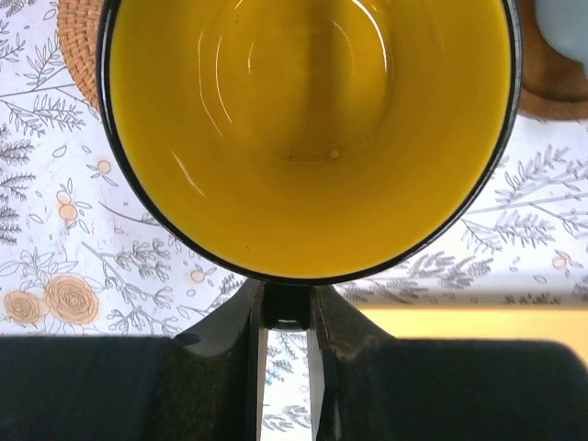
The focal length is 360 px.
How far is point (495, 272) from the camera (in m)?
0.215
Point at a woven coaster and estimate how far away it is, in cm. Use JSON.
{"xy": [78, 16], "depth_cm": 18.8}
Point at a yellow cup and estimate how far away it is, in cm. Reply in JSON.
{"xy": [307, 140], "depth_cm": 14.3}
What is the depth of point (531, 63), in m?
0.174
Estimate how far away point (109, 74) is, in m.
0.072
